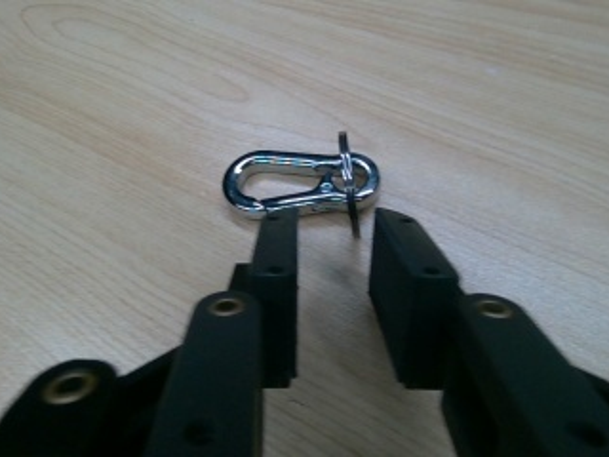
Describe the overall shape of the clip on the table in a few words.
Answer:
An elongated oval loop
Is the surface at column 457, row 61 nearer to the camera than the surface at column 48, row 296, or the other way round?
Answer:
The surface at column 48, row 296
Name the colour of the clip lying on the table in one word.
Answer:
Silver
Can you tell how far the surface at column 406, row 126 is from the camera, in centimetres?
Answer:
13.9 cm
How far does the camera sit from the metal clip located at column 294, row 185, in centimetres?
Answer:
13.3 cm
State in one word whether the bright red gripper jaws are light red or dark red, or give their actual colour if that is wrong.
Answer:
Black
Quick one: depth of the surface at column 238, row 189, in centimetres?
Answer:
13.1 cm
